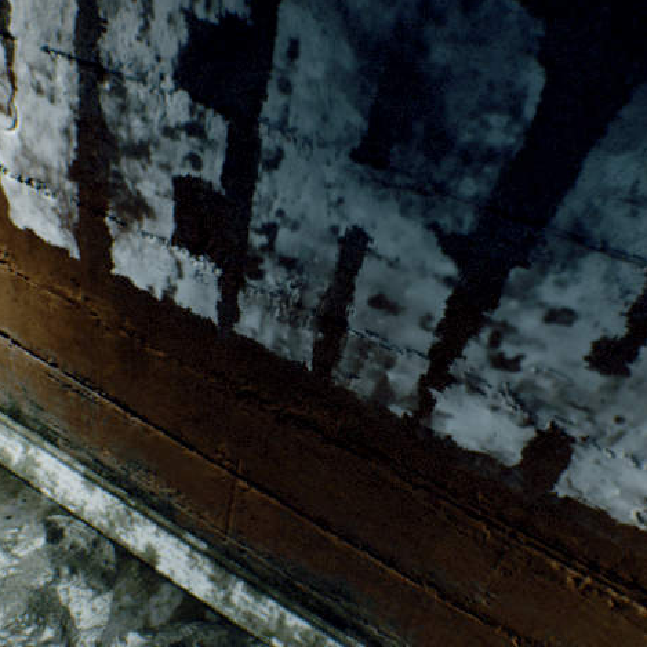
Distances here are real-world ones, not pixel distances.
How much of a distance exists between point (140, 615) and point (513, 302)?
161 centimetres

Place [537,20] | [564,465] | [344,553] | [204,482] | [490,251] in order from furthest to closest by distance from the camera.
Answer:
[204,482] → [344,553] → [564,465] → [490,251] → [537,20]

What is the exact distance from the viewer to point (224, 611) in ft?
5.21

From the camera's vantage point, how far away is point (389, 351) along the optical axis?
915 millimetres

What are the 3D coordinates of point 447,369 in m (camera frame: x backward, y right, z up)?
(-0.87, 0.25, -0.09)

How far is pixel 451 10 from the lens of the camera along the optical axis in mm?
607

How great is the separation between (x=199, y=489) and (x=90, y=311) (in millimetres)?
653

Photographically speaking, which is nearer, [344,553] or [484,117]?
[484,117]

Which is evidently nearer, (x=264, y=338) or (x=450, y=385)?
(x=450, y=385)

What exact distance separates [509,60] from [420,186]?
224 millimetres

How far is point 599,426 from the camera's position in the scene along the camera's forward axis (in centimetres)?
78

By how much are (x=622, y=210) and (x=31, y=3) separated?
1.22 meters

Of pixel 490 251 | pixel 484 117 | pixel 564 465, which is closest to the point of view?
pixel 484 117

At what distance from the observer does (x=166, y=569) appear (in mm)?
1660

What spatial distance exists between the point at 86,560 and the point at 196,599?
0.41 meters

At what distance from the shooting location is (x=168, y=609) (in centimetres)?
160

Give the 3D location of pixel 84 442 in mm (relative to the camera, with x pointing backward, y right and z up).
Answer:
(-1710, -864, -429)

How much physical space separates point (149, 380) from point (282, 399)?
1.52ft

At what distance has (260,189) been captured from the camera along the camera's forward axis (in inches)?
35.1

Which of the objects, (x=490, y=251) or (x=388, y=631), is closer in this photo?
(x=490, y=251)

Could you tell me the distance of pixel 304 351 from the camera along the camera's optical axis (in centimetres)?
102

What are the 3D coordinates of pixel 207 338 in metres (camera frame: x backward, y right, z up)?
(-1.16, -0.29, -0.04)

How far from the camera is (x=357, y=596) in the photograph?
1351mm
